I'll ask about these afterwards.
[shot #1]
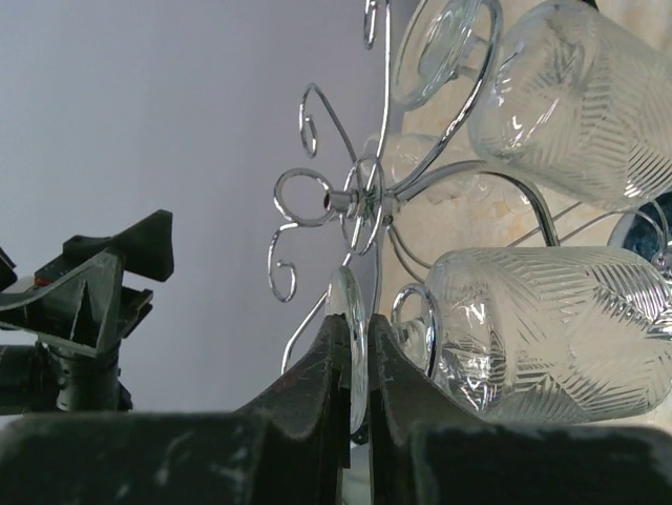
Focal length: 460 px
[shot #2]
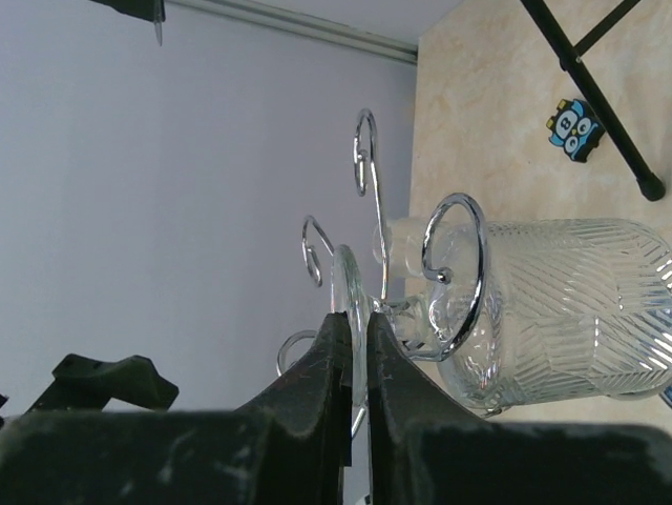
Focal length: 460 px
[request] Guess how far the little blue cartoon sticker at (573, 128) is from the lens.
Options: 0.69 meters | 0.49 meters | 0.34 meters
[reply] 0.49 meters
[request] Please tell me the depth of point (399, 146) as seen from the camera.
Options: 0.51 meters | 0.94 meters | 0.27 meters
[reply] 0.94 meters
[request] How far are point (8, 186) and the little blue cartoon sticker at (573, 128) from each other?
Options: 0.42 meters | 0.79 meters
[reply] 0.79 meters
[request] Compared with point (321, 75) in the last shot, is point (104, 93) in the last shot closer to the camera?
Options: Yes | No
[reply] Yes
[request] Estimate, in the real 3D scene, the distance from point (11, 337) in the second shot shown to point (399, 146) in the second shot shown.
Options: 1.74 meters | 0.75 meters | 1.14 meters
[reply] 0.75 meters
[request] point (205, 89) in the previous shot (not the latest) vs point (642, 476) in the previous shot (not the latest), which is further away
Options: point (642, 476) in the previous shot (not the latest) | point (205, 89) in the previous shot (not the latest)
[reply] point (205, 89) in the previous shot (not the latest)
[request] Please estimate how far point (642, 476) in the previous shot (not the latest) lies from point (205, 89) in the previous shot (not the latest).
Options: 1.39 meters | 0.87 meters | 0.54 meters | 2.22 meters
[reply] 0.87 meters
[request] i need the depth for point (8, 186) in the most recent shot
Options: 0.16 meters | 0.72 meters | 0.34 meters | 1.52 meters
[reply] 0.72 meters
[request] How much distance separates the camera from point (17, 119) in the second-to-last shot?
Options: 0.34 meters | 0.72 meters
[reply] 0.72 meters
